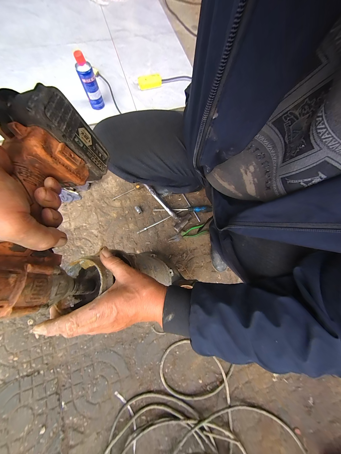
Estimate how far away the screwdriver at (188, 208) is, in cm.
72.3
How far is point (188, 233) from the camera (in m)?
0.696
